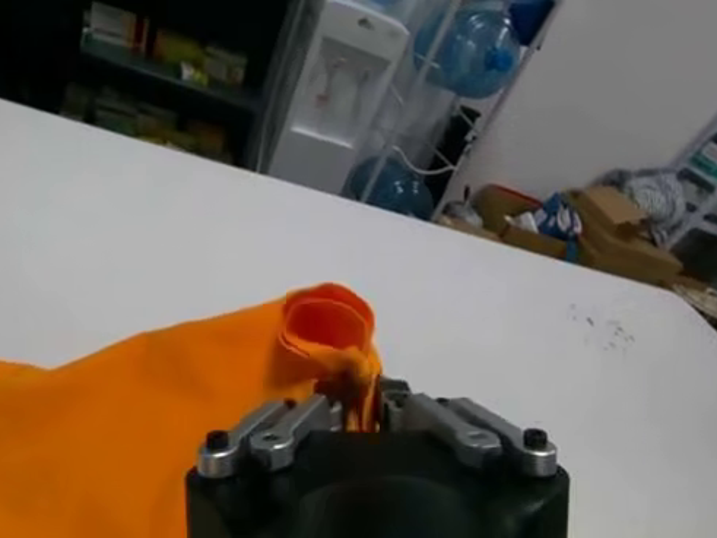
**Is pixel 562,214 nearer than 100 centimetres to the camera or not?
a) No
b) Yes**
a

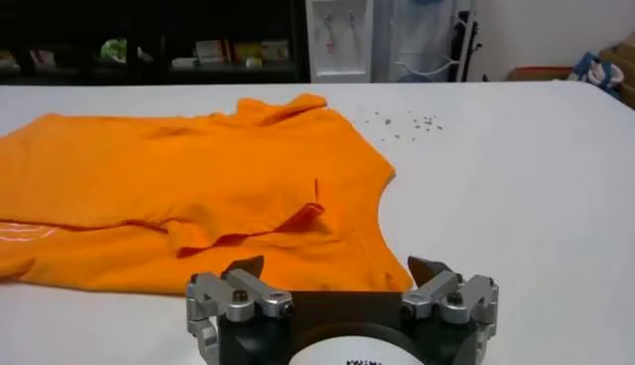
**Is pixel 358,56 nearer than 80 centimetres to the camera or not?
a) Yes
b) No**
b

